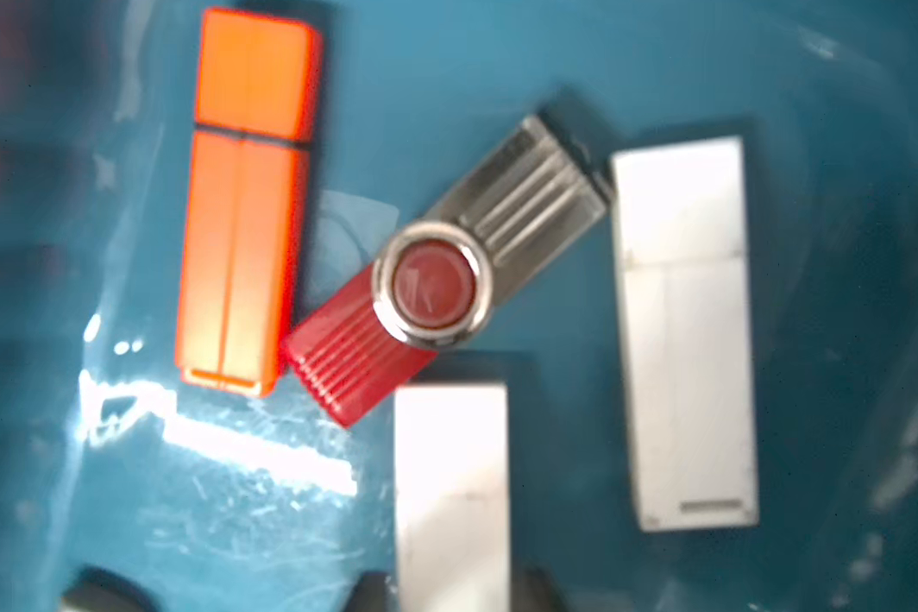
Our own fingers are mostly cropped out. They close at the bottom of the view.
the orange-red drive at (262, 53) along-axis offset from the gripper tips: 26 mm
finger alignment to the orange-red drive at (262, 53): Left by 29 mm, up by 76 mm
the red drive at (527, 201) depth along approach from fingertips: 17 mm
